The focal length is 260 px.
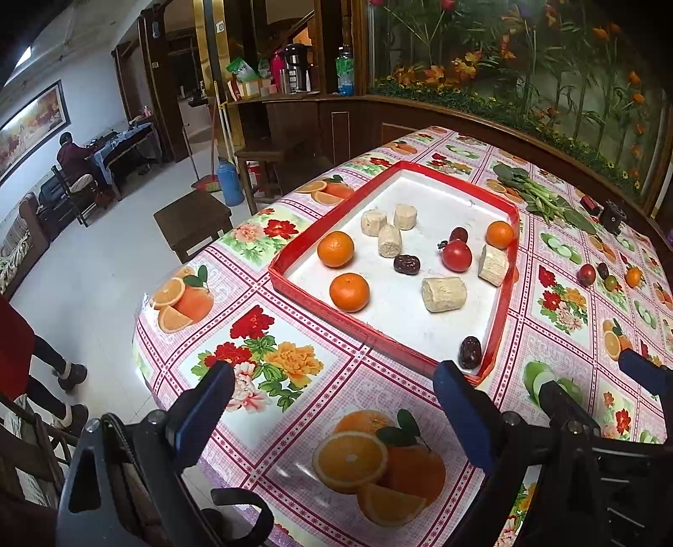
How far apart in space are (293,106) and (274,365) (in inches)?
61.43

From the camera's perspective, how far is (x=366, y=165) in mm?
403

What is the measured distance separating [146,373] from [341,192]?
330 millimetres

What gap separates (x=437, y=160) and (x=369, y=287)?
39.1cm

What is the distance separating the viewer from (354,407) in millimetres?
170

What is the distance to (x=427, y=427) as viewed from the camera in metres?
0.158

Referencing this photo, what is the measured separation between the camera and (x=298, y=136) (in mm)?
1379

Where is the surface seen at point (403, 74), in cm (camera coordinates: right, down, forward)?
(37.6, -115.6, 99.1)

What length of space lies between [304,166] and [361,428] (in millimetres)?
1176

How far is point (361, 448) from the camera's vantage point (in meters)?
0.148

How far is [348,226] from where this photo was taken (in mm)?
303

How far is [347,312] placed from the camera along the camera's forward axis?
0.728 ft

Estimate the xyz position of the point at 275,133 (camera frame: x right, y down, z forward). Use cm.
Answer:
(-38.0, -102.7, 144.5)

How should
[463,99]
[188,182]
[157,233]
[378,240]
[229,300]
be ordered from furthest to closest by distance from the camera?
[188,182]
[157,233]
[463,99]
[378,240]
[229,300]

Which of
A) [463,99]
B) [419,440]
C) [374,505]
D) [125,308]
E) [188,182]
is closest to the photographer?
[374,505]

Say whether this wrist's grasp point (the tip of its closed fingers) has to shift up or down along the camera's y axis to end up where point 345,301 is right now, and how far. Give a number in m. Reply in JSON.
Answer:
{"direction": "up", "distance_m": 0.026}

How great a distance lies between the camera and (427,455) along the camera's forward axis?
143mm

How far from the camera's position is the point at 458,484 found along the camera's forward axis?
0.126 meters

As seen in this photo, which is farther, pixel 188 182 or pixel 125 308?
pixel 188 182

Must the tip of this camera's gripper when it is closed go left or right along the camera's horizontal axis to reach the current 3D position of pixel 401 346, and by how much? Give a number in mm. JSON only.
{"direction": "right", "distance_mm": 47}

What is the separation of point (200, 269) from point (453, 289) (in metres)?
0.255

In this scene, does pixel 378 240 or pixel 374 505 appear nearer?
pixel 374 505

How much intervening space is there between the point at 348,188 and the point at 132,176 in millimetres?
3853

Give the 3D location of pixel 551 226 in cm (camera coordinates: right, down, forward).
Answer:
(37.2, -10.9, 31.4)

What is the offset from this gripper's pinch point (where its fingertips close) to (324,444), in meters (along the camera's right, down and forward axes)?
(-0.005, 0.068, 0.020)

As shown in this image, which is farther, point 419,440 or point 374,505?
point 419,440

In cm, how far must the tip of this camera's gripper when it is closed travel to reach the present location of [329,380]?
6.4
